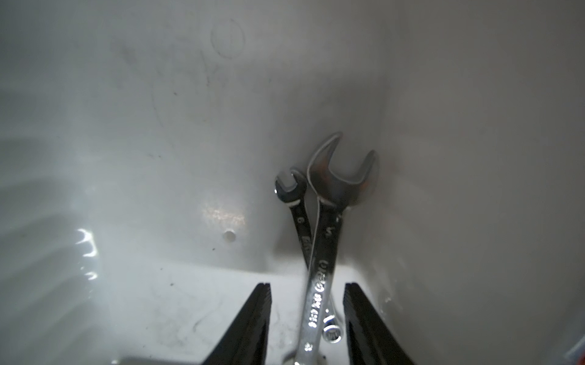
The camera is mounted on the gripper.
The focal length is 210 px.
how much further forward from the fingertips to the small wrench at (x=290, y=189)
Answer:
Approx. 16 mm
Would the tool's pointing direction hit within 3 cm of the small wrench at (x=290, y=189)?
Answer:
No
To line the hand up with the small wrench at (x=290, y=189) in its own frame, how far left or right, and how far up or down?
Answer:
Left by 3 mm and up by 44 mm
